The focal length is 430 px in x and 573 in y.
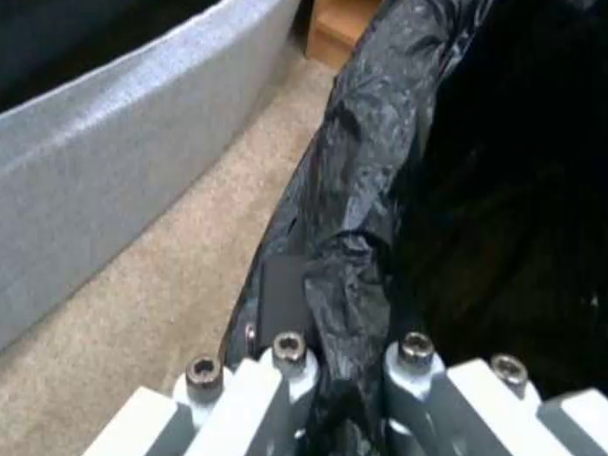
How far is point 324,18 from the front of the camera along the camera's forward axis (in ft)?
2.921

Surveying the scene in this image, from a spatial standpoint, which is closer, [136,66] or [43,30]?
[43,30]

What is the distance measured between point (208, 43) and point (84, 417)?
0.351 m

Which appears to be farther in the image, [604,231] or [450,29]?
[604,231]

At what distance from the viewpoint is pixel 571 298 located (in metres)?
0.222

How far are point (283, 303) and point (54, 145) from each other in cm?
35.5

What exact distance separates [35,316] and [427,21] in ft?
1.521

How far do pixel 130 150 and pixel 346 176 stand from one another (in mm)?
400

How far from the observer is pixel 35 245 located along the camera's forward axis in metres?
0.404

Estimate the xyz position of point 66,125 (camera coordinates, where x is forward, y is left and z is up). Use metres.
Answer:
(0.385, 0.220, 0.071)

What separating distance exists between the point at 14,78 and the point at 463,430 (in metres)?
0.416

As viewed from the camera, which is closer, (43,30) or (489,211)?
(489,211)

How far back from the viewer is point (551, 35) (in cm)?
17.6

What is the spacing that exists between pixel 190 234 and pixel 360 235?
1.627ft

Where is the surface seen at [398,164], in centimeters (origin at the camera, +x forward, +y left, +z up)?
(12.5, -2.8, 1.4)

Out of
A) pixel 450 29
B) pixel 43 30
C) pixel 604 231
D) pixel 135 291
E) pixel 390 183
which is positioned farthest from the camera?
pixel 135 291

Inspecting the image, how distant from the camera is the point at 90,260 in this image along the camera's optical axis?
0.483m

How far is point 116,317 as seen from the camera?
0.485 meters

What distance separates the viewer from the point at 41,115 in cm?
37.5

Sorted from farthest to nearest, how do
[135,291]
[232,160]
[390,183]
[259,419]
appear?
1. [232,160]
2. [135,291]
3. [390,183]
4. [259,419]

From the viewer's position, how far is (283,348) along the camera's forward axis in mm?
95

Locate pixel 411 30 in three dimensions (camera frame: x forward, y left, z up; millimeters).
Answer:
(144, -36, 49)

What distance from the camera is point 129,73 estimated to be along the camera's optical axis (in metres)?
0.445
